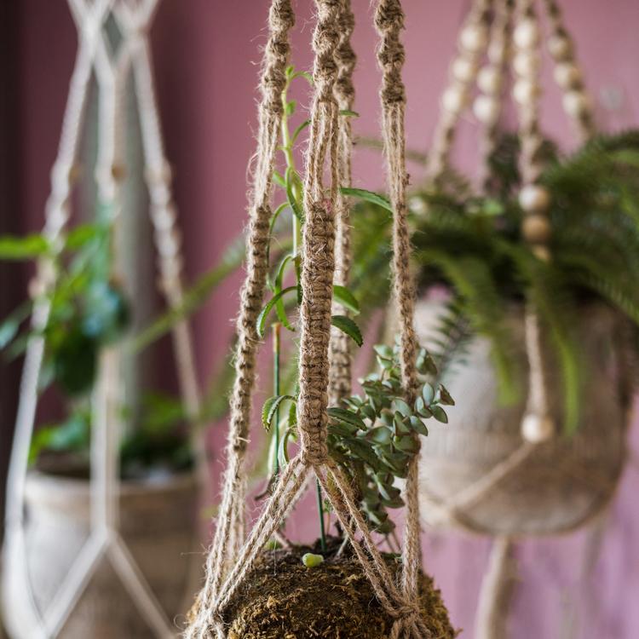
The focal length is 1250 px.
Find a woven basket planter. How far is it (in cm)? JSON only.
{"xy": [497, 436], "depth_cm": 113.8}
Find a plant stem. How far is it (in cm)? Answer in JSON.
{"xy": [289, 161], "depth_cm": 71.2}
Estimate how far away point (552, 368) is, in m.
1.14
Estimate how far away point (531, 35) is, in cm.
125.9
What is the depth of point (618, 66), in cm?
153.2
